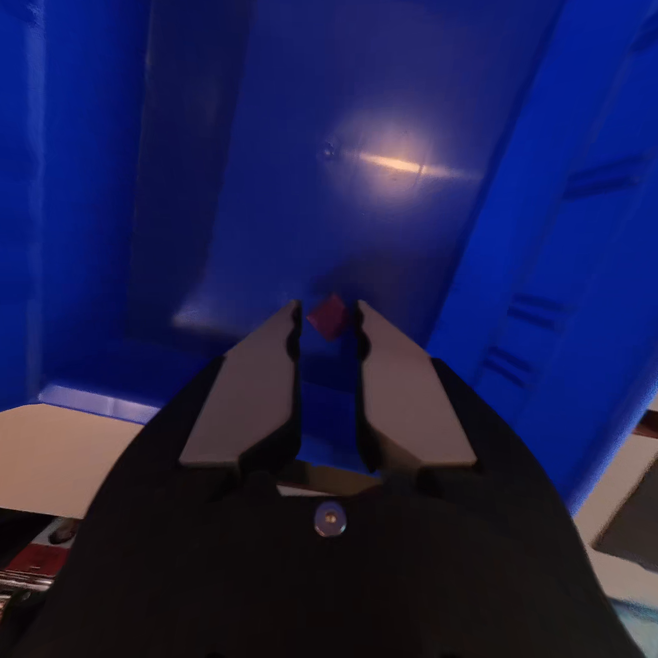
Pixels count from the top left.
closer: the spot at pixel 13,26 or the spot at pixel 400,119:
the spot at pixel 13,26
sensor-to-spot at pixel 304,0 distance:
12.7 centimetres
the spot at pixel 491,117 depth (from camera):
14.0 centimetres
